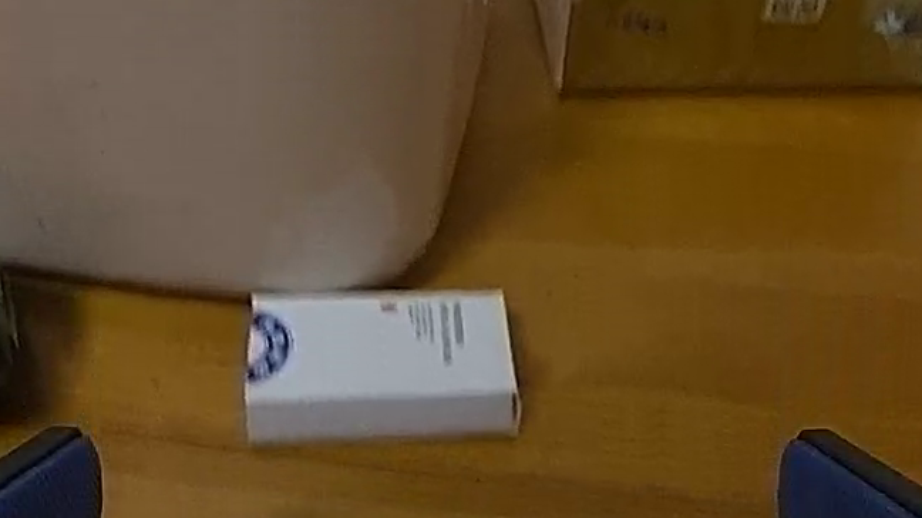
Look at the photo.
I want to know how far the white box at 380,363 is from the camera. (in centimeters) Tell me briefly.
Looking through the camera, the white box at 380,363 is about 23.2 centimeters away.

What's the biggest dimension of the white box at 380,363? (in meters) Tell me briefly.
Along its longest axis, the white box at 380,363 measures 0.059 meters.

